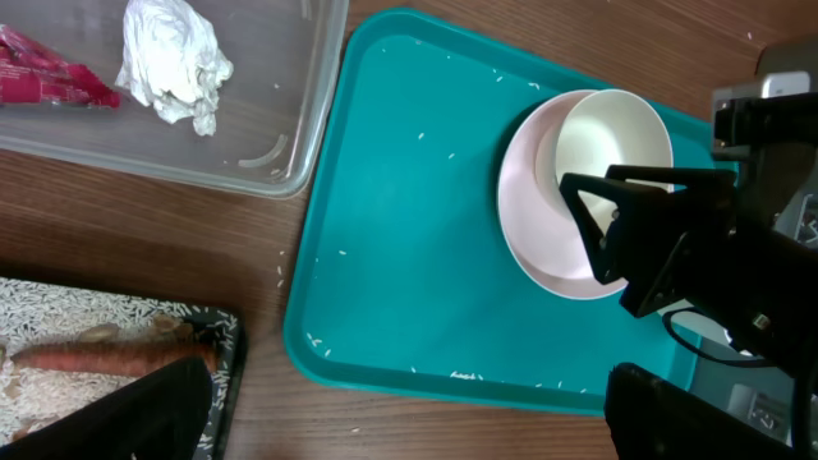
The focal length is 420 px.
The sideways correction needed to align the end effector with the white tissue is 0.15 metres to the left.
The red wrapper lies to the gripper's left.
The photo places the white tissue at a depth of 0.26 metres.
